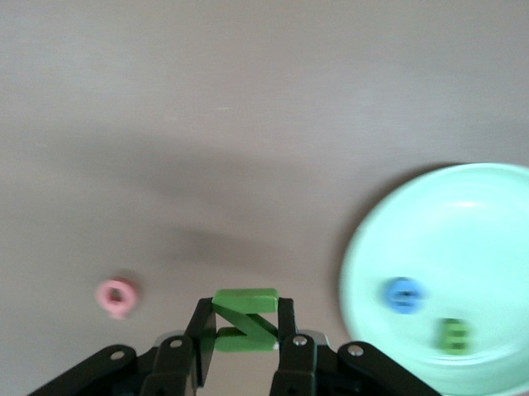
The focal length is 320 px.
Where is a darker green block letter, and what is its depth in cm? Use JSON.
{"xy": [454, 334], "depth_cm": 27.6}
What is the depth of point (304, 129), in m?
0.264
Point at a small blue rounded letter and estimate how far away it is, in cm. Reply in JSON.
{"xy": [404, 294], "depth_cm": 27.4}
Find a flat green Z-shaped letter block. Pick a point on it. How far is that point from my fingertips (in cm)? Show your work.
Where the fingertips would meet: pixel (245, 315), depth ≈ 16.4 cm
Flat green Z-shaped letter block: pixel (245, 317), depth ≈ 14.9 cm
Forward = object depth - fingertip depth = 14.9 - 16.4 = -1.5 cm
Right of the fingertips ≈ 0.1 cm
Down from the fingertips ≈ -0.5 cm
Distance = sqrt(forward^2 + right^2 + down^2) = sqrt((-1.5)^2 + 0.1^2 + (-0.5)^2) = 1.6 cm
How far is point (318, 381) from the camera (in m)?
0.104
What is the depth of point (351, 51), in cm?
25.2
